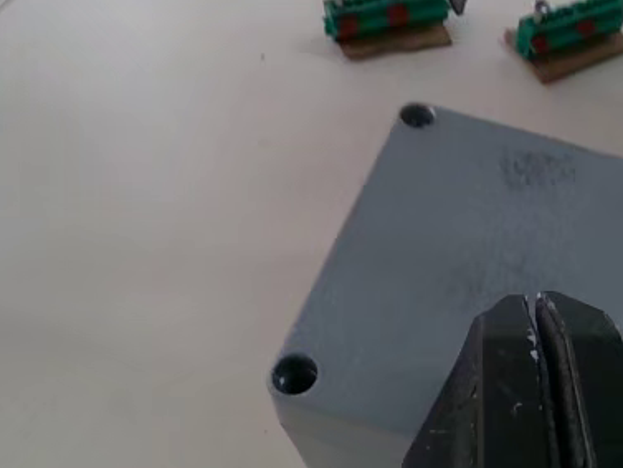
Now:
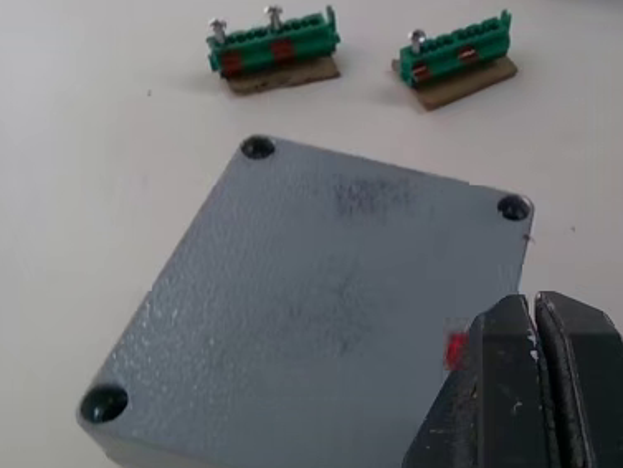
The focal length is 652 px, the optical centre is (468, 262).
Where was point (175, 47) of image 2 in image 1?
[286, 9]
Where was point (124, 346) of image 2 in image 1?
[308, 316]
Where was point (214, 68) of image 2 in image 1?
[328, 32]
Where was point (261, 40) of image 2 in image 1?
[378, 4]
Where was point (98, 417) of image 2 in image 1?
[285, 387]
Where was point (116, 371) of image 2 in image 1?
[303, 342]
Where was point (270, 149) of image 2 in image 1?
[428, 118]
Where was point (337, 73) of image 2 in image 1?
[450, 41]
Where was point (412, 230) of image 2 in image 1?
[583, 208]
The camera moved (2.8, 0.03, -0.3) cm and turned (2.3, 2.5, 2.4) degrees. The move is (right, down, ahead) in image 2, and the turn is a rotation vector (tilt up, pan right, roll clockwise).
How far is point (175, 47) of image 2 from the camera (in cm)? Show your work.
Match in image 1: (286, 9)
Lens distortion: small
With the camera's turn undone = (286, 9) rotated by (-2.3, -2.5, -2.4) degrees = (248, 44)
Parallax in x = 248 - 175 = 73 px
Pixels from centre = 248 - 468 = -220 px
Depth = (focal length · move right - pixels from centre · move ahead) / parallax = (652 · 2.8 - (-220) · (-0.3)) / 73 = (1825.6 - 66) / 73 = 1759.6 / 73 = 24.1 cm
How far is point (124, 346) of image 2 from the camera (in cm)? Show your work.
Match in image 1: (308, 316)
Lens distortion: small
With the camera's turn undone = (308, 316) rotated by (-2.3, -2.5, -2.4) degrees = (280, 351)
Parallax in x = 280 - 124 = 156 px
Pixels from centre = 280 - 468 = -188 px
Depth = (focal length · move right - pixels from centre · move ahead) / parallax = (652 · 2.8 - (-188) · (-0.3)) / 156 = (1825.6 - 56.4) / 156 = 1769.2 / 156 = 11.3 cm
